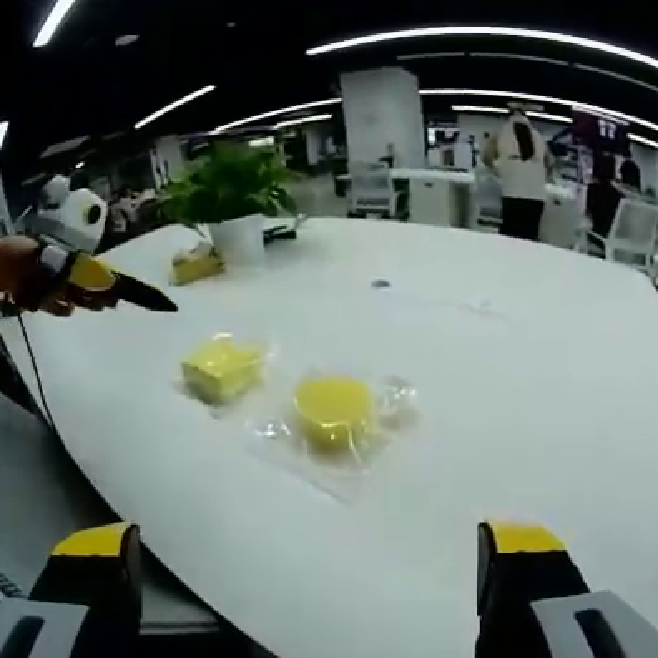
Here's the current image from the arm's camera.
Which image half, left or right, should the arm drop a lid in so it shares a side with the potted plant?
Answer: Left.
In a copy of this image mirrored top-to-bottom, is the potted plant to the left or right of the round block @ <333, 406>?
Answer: Left.
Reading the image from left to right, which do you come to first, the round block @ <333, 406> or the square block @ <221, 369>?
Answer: The square block.
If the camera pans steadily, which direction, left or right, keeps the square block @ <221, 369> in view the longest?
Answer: Left.
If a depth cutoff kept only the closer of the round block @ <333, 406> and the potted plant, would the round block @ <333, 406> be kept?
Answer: Yes.
